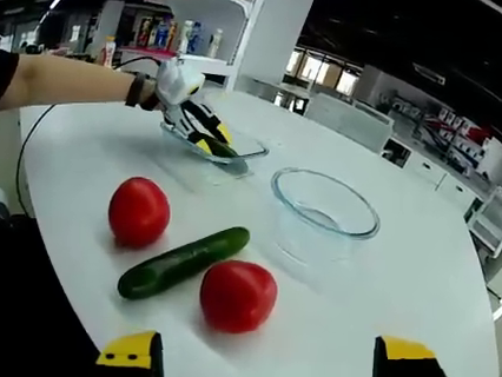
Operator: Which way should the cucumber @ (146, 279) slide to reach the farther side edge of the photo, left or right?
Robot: right
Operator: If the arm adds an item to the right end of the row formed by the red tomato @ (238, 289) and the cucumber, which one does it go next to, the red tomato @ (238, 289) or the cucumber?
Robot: the red tomato
